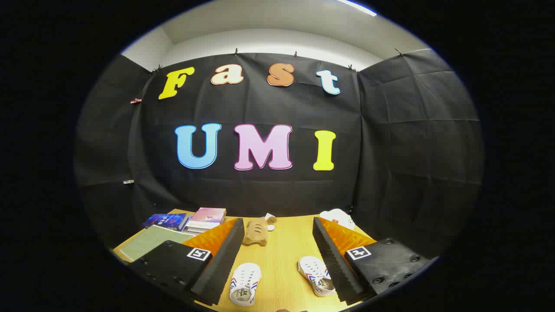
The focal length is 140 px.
> what depth is the tan plush toy at (256, 232) at
Give it in inches.
21.4 inches.
> Not the pixel distance, the real one: how far is the tan plush toy at (256, 232) from pixel (261, 72) in inches?
43.9 inches.
> How much distance separates the camera from the wooden table at (282, 242) in inches?
21.1 inches.
> Estimate the distance between the camera and pixel (177, 154). Give it in inches.
30.1 inches.
> Compute the depth of pixel (265, 107) in camera coordinates. Give it in inches.
33.0 inches.
> i need the depth for pixel (390, 199)
Give it in inches.
28.4 inches.
> For the log: distance between pixel (196, 98) and the wooden table at (282, 242) in inches?
43.1 inches.
